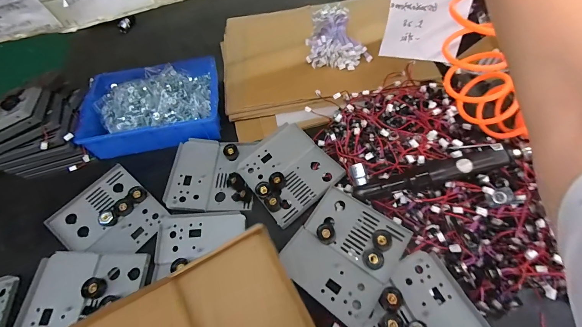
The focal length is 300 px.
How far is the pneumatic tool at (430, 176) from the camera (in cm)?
49.7
